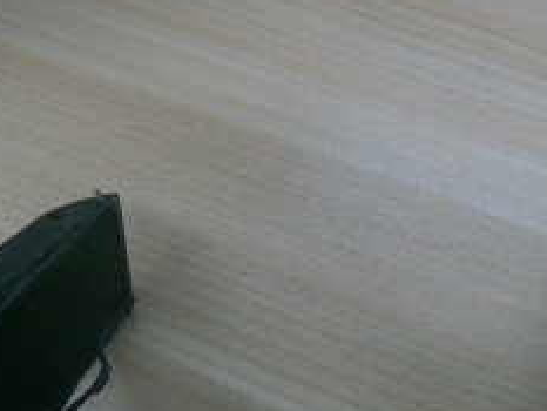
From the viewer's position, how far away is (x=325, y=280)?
9.9 centimetres

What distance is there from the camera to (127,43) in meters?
0.129

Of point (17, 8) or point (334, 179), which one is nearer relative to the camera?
point (334, 179)

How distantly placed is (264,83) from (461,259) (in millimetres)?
60

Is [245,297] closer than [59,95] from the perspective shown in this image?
Yes

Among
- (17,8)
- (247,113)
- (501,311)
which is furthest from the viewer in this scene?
(17,8)

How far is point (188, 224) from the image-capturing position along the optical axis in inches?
4.23

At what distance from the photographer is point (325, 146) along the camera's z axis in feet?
0.366

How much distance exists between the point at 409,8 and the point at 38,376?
11.2 cm

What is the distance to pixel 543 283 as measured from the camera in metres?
0.094

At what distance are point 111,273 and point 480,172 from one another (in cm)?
7.5

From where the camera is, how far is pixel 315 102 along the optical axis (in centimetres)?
11.7

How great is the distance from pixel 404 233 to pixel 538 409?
0.039m

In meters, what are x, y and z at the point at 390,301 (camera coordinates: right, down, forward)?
(0.023, 0.018, 0.096)

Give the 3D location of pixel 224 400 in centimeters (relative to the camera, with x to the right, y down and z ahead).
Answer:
(-0.8, 3.4, 9.3)

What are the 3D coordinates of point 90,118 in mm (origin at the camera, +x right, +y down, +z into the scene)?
(-41, -20, 121)

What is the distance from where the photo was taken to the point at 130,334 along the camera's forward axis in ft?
0.326

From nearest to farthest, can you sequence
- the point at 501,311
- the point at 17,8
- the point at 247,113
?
1. the point at 501,311
2. the point at 247,113
3. the point at 17,8

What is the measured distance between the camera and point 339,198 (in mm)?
106

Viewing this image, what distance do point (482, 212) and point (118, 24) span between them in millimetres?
100

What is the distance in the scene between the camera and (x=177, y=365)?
96 mm

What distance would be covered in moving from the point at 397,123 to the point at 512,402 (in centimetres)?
6.0
